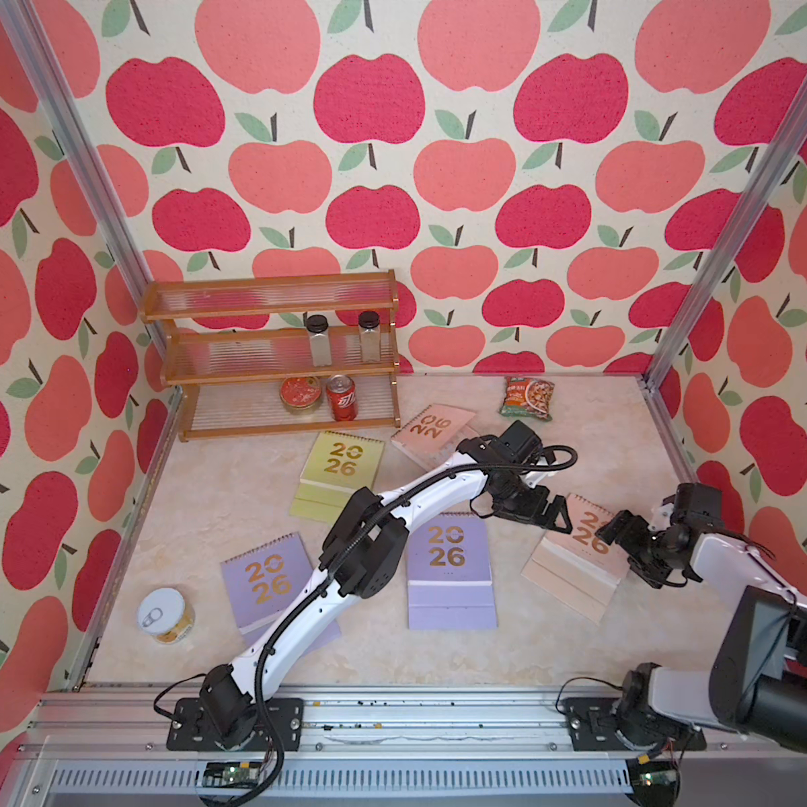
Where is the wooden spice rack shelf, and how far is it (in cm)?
(304, 354), 100.8 cm
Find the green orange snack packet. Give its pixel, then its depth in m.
(521, 397), 1.159 m
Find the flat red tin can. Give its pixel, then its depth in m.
(300, 394), 1.128 m
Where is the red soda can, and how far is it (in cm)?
(341, 387), 104.7 cm
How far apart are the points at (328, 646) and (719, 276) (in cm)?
104.9
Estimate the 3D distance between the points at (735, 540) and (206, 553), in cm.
85.6
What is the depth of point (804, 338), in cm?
80.7
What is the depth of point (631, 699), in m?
0.68
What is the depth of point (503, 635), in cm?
84.0
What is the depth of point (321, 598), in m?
0.65
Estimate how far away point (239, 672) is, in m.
0.66
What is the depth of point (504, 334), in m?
1.19
